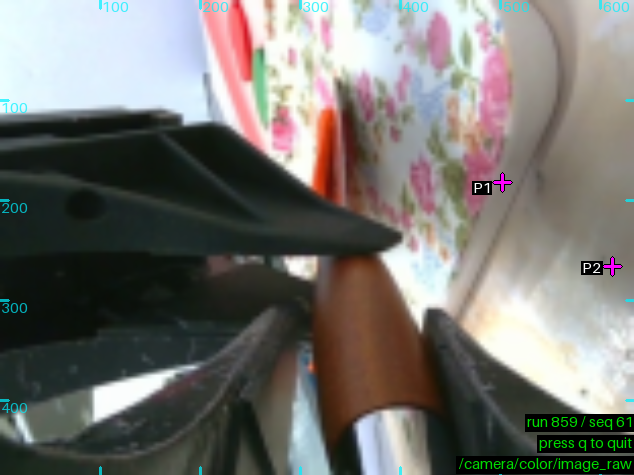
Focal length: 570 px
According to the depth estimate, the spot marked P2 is 11.6 cm from the camera.
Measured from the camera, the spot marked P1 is 13.2 cm away.
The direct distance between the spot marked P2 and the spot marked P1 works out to 3.1 cm.
